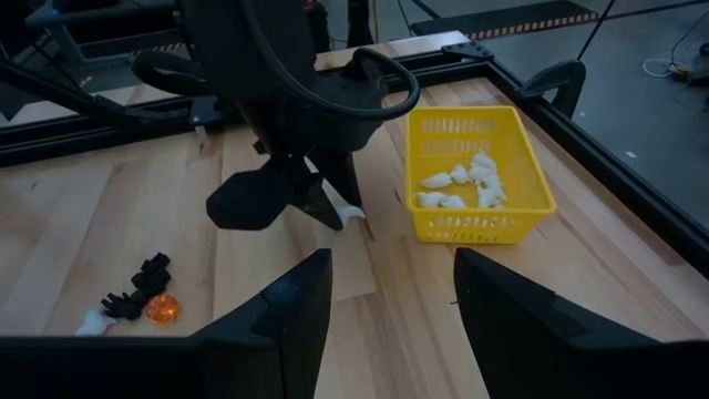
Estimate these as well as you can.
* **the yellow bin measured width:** 0.13 m
